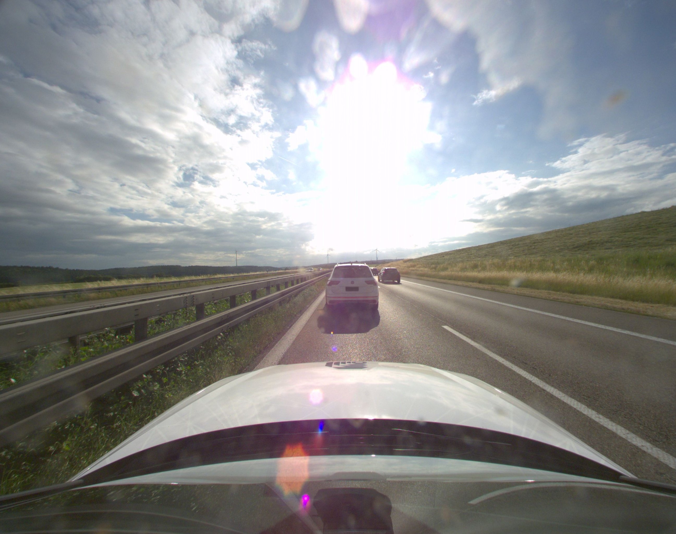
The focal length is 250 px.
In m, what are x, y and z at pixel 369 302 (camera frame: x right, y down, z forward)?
(0.85, 1.15, 7.89)

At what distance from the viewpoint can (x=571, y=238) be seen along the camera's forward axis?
57930mm

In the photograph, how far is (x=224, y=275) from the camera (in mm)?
34452

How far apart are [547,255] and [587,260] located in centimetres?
1579

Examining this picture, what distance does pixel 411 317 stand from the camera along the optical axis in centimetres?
735

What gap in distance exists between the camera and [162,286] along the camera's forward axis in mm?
22365

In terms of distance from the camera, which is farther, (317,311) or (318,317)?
(317,311)

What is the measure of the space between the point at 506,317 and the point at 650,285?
9.62 m

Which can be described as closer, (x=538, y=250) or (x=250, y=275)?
(x=250, y=275)

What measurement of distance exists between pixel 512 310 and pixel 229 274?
36.1 m

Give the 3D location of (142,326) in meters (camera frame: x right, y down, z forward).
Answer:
(-2.55, 0.76, 3.21)

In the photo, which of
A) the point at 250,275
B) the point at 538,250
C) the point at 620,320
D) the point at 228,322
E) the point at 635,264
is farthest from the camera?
the point at 538,250

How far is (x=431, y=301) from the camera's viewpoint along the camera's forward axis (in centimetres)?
1067

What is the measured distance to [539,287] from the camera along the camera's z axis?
53.1 feet

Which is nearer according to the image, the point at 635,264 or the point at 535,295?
the point at 535,295

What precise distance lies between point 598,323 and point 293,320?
810 cm

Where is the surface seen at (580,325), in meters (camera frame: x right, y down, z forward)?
(5.86, 1.46, 6.22)

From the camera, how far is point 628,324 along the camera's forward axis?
6.35 meters

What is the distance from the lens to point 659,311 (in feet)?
27.5

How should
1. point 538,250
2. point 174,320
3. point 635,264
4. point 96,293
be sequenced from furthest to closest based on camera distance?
point 538,250 > point 635,264 > point 96,293 > point 174,320

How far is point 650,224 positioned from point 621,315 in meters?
65.3

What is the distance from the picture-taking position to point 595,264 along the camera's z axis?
24101 millimetres

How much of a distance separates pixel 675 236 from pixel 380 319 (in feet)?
159
